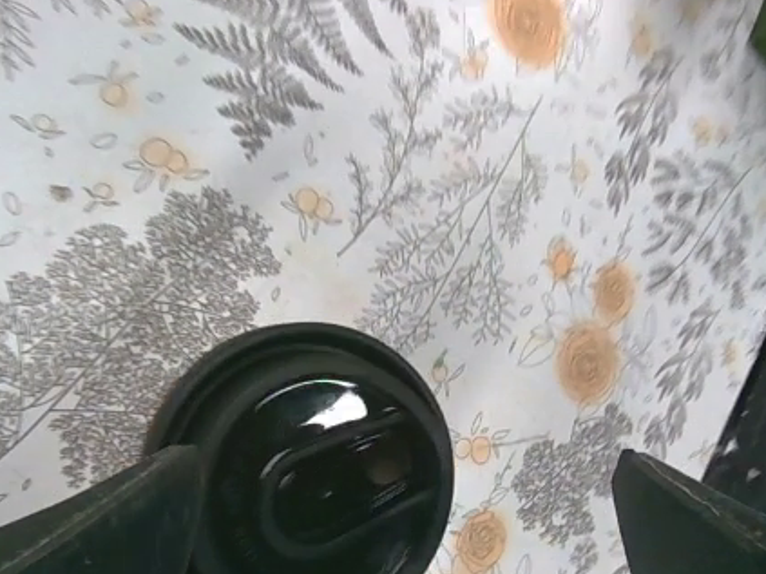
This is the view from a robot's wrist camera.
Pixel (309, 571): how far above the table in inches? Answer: 4.4
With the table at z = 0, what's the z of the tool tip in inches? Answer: 5.6
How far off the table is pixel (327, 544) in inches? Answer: 4.4
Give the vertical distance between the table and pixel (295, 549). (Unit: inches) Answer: 4.4
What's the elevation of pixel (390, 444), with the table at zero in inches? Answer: 4.5
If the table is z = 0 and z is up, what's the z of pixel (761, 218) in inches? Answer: 0.0
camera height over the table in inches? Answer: 10.8
